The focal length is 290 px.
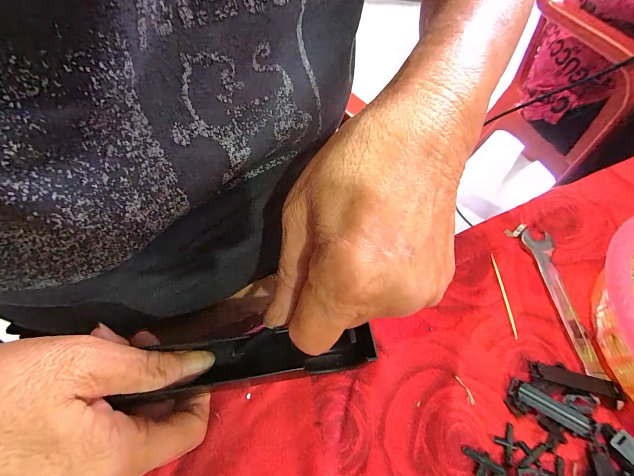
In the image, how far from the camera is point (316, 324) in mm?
119

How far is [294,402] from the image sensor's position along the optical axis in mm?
178

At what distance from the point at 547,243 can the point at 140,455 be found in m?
0.284

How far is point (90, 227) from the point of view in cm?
12.7

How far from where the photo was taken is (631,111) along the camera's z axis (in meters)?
0.374

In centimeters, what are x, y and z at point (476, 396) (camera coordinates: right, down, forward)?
(9.6, 9.5, 17.5)

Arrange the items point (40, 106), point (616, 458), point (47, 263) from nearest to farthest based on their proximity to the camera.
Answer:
point (40, 106) < point (47, 263) < point (616, 458)

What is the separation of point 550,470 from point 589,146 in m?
0.458

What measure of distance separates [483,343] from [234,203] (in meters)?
0.186

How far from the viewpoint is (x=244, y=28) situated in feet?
0.457

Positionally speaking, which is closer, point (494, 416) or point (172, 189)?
point (172, 189)

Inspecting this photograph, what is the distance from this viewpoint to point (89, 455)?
0.113 meters

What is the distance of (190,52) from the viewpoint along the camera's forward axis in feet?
0.431

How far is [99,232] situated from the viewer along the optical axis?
0.429 ft

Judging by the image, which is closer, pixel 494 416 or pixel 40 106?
pixel 40 106

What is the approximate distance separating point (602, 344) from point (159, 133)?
10.77 inches

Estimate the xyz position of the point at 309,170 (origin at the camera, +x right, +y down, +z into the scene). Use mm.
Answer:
(-3, -30, 132)

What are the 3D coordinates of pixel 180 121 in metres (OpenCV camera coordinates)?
(-0.066, -0.056, 0.140)

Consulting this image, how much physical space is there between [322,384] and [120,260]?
0.135 m

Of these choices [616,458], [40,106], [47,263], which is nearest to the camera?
[40,106]

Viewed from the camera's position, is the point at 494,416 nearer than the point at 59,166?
No

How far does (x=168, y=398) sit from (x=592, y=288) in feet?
0.919

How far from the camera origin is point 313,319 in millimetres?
119
